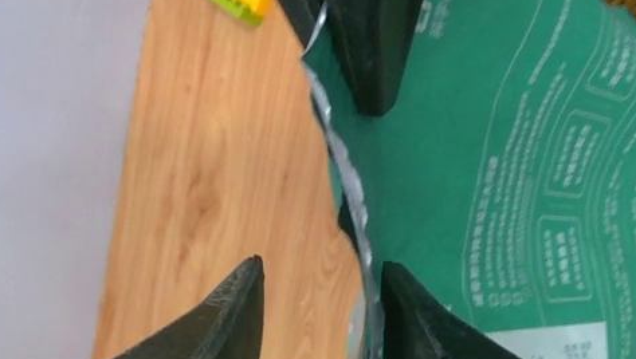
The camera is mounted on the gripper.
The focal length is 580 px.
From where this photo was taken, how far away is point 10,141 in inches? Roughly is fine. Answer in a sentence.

The range from the camera to point 10,141 is 24 inches.

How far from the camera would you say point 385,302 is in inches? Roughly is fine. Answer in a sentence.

The camera's distance to point 385,302 comes out to 5 inches.

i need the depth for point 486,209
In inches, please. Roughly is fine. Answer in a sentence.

In this image, the depth of point 486,209 is roughly 7 inches.

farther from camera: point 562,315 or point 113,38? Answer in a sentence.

Of point 562,315 and point 113,38, the one with the larger depth is point 113,38.

